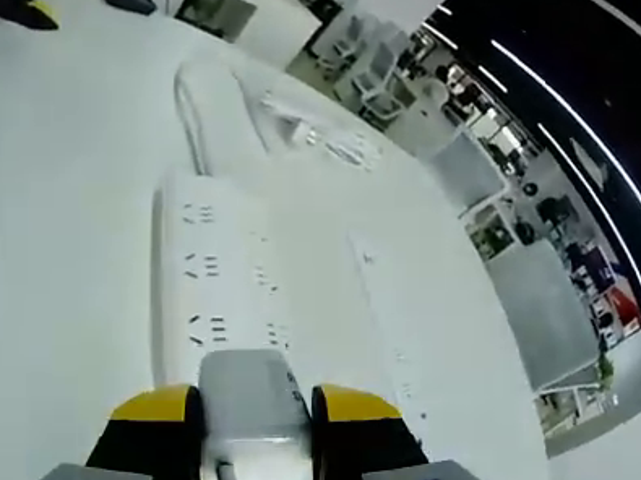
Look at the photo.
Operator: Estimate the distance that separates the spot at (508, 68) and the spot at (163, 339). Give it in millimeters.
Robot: 5450 mm
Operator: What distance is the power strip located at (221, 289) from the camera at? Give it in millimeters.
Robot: 217 mm
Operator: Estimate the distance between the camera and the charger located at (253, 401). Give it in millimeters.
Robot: 99 mm
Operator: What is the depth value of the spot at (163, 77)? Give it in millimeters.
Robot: 372 mm
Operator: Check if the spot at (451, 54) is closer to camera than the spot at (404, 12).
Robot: no
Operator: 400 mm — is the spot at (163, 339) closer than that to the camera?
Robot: yes
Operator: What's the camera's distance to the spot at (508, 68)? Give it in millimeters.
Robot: 4027 mm
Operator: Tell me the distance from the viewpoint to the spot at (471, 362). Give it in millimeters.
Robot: 498 mm
